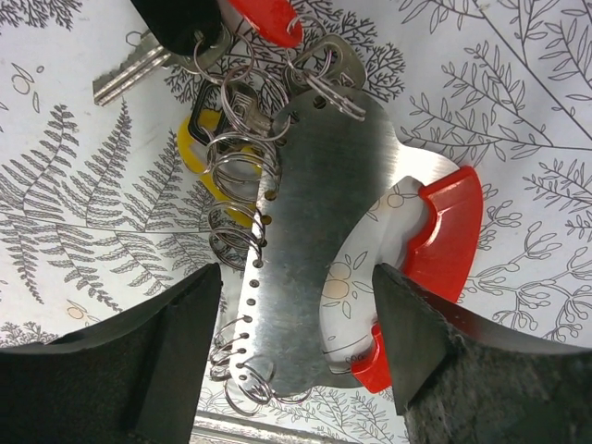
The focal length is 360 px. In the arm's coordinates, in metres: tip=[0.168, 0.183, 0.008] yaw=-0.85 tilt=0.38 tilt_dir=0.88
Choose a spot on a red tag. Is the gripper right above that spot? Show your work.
Red tag: pixel (269, 18)
Spot straight below the gripper: (297, 269)
Error right in the picture ≈ -0.007 m
Error up in the picture ≈ 0.091 m
Picture right, in the arm's axes = (cos(yaw), sin(yaw)) = (cos(-0.85), sin(-0.85)) = (0.660, -0.751)
Picture up, in the arm's axes = (-sin(yaw), cos(yaw)) = (0.751, 0.660)
Move = error right × picture right + error up × picture up = -0.007 × (0.660, -0.751) + 0.091 × (0.751, 0.660) = (0.064, 0.065) m
Target = tip + move = (0.168, 0.183) + (0.064, 0.065) = (0.232, 0.248) m
Distance to move = √(0.064² + 0.065²) = 0.091 m
Lined up (within 0.02 m)? 0.091 ≥ 0.02, so no
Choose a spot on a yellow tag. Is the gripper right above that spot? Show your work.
Yellow tag: pixel (196, 149)
Spot straight below the gripper: (297, 269)
Error right in the picture ≈ -0.035 m
Error up in the picture ≈ 0.051 m
Picture right, in the arm's axes = (cos(yaw), sin(yaw)) = (cos(-0.85), sin(-0.85)) = (0.660, -0.751)
Picture up, in the arm's axes = (-sin(yaw), cos(yaw)) = (0.751, 0.660)
Move = error right × picture right + error up × picture up = -0.035 × (0.660, -0.751) + 0.051 × (0.751, 0.660) = (0.015, 0.060) m
Target = tip + move = (0.168, 0.183) + (0.015, 0.060) = (0.183, 0.243) m
Distance to move = √(0.015² + 0.060²) = 0.062 m
Lined up (within 0.02 m)? 0.062 ≥ 0.02, so no
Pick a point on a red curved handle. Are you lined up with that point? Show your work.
Red curved handle: pixel (446, 242)
Spot straight below the gripper: (297, 269)
Error right in the picture ≈ 0.057 m
Error up in the picture ≈ 0.015 m
Picture right, in the arm's axes = (cos(yaw), sin(yaw)) = (cos(-0.85), sin(-0.85)) = (0.660, -0.751)
Picture up, in the arm's axes = (-sin(yaw), cos(yaw)) = (0.751, 0.660)
Move = error right × picture right + error up × picture up = 0.057 × (0.660, -0.751) + 0.015 × (0.751, 0.660) = (0.049, -0.033) m
Target = tip + move = (0.168, 0.183) + (0.049, -0.033) = (0.217, 0.150) m
Distance to move = √(0.049² + (-0.033)²) = 0.059 m
Lined up (within 0.02 m)? 0.059 ≥ 0.02, so no
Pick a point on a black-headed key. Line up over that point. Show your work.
Black-headed key: pixel (180, 18)
Spot straight below the gripper: (297, 269)
Error right in the picture ≈ -0.033 m
Error up in the picture ≈ 0.091 m
Picture right, in the arm's axes = (cos(yaw), sin(yaw)) = (cos(-0.85), sin(-0.85)) = (0.660, -0.751)
Picture up, in the arm's axes = (-sin(yaw), cos(yaw)) = (0.751, 0.660)
Move = error right × picture right + error up × picture up = -0.033 × (0.660, -0.751) + 0.091 × (0.751, 0.660) = (0.047, 0.085) m
Target = tip + move = (0.168, 0.183) + (0.047, 0.085) = (0.215, 0.268) m
Distance to move = √(0.047² + 0.085²) = 0.097 m
Already lined up (within 0.02 m)? 0.097 ≥ 0.02, so no
